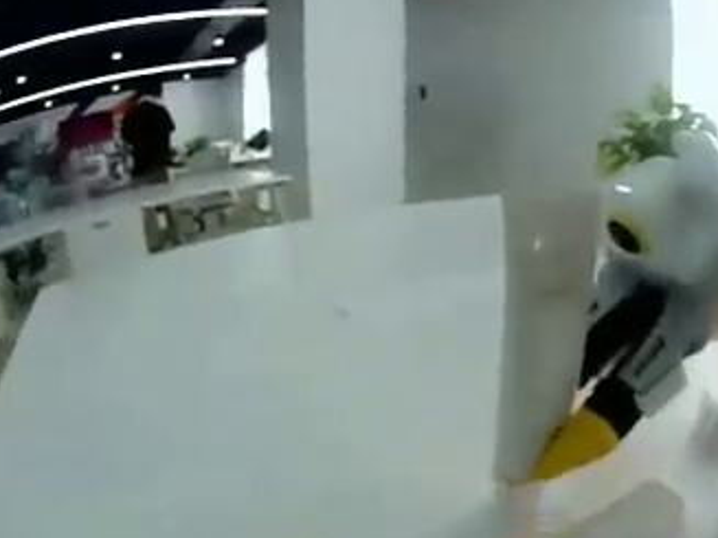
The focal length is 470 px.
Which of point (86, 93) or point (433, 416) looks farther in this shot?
point (86, 93)

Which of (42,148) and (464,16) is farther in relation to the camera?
(42,148)

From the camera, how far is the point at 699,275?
188 mm

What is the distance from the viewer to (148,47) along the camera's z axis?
4952mm

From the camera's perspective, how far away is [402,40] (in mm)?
2724

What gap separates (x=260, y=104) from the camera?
491.6 centimetres

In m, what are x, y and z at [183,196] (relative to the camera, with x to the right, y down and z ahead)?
(-0.939, -0.411, 2.355)

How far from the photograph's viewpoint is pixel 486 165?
303.9 cm

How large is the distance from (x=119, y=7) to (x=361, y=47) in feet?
9.790

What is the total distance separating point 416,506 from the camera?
25.7cm

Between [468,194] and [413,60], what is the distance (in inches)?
47.04

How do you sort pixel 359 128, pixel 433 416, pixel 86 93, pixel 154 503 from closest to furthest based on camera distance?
1. pixel 154 503
2. pixel 433 416
3. pixel 359 128
4. pixel 86 93

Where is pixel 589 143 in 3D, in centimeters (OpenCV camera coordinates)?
(124.9, -74.6, 230.9)

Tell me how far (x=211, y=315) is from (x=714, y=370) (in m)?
0.604

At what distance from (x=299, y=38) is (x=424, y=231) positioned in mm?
2105

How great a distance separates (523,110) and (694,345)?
2.809 metres

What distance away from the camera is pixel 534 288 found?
198mm

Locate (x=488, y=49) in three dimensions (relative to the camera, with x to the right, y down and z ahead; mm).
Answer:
(808, -1501, 2785)

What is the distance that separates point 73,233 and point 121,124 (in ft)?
7.529

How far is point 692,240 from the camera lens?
0.185 metres

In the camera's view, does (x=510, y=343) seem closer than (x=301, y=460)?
Yes

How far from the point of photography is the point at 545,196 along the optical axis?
0.192m

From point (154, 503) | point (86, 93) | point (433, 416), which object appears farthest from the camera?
point (86, 93)
